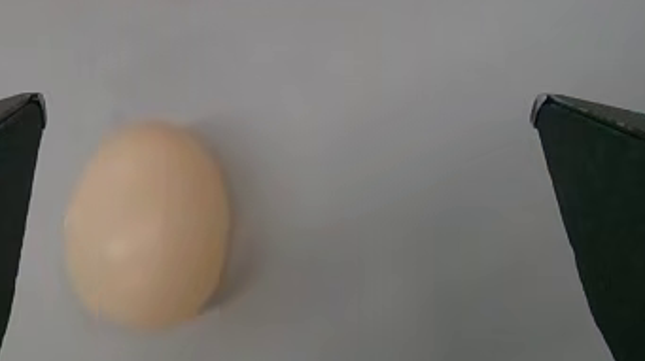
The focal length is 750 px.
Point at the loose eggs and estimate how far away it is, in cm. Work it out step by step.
Pixel: (148, 223)
Edge pixels: (148, 123), (148, 329)
Span in pixels = 329 − 123 = 206 px
True span ≈ 4.5 cm
Depth = focal length × true span / span in pixels = 750 × 4.5 / 206 = 16.4 cm
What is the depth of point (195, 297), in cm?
16.1
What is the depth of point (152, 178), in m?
0.16
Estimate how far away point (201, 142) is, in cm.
19.2
